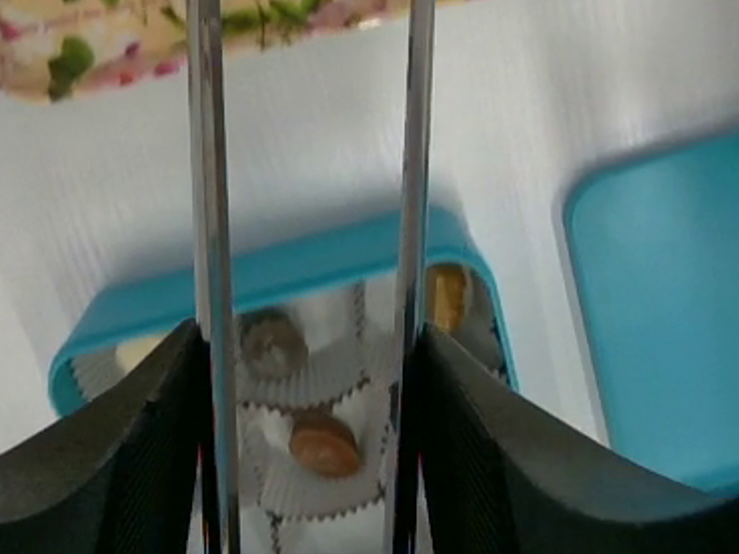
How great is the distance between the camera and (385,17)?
303 millimetres

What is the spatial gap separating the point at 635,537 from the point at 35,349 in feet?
1.20

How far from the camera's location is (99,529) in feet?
0.23

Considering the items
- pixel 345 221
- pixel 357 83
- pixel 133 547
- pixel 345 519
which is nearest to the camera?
pixel 133 547

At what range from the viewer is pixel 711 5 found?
0.33m

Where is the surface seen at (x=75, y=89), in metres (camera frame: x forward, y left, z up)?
(0.307, 0.118, 0.076)

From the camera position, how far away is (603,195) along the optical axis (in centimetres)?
35.2

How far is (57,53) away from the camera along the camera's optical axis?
313mm

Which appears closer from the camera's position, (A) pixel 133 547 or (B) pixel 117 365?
(A) pixel 133 547

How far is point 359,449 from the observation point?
1.227 ft

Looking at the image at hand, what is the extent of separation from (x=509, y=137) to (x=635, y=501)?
0.28 metres

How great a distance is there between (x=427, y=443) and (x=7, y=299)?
29.4 cm

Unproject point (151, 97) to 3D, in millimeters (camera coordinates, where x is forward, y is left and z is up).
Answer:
(325, 92, 76)

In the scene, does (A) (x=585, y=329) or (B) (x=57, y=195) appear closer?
(B) (x=57, y=195)

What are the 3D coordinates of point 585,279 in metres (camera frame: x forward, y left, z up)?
(0.365, -0.098, -0.001)

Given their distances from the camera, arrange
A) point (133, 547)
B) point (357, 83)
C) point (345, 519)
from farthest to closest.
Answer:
point (345, 519), point (357, 83), point (133, 547)

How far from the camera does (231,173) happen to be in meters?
0.34

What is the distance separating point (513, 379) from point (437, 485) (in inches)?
8.75

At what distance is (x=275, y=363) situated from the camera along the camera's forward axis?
13.85 inches

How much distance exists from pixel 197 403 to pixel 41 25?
0.25 meters

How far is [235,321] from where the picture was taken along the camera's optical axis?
1.129ft

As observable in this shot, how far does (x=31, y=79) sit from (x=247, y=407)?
16.6 centimetres

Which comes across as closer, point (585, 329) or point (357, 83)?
point (357, 83)
